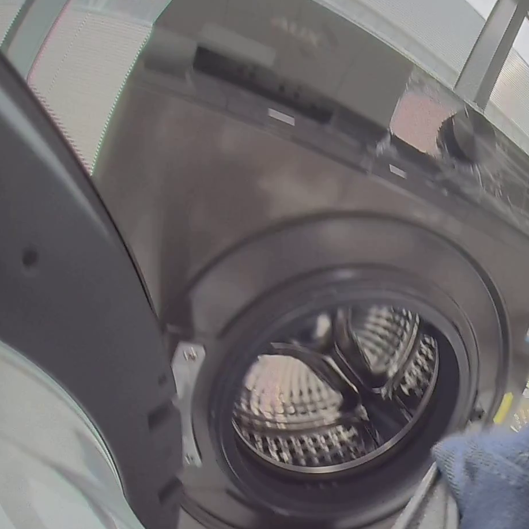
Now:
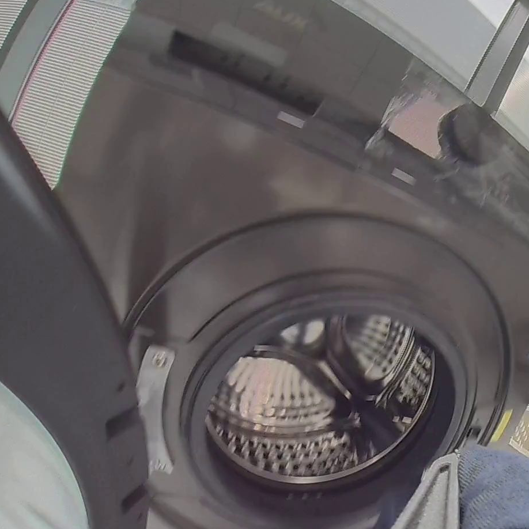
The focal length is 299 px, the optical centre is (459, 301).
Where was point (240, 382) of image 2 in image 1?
[251, 382]
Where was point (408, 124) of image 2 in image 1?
[411, 129]
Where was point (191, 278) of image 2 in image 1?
[215, 277]
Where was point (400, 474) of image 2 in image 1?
[408, 461]
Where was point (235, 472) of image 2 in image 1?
[257, 464]
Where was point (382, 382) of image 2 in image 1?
[387, 375]
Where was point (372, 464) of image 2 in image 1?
[382, 453]
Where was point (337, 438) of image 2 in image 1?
[346, 431]
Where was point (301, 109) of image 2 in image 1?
[315, 118]
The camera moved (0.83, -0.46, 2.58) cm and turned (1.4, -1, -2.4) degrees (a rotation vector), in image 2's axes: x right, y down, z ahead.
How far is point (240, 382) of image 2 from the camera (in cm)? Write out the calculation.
In image 1: (251, 382)
Lens distortion: too large to triangulate
Depth by eye ~ 45.6 cm
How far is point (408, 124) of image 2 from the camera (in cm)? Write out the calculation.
In image 1: (411, 129)
Lens distortion: too large to triangulate
Depth by eye ~ 21.8 cm
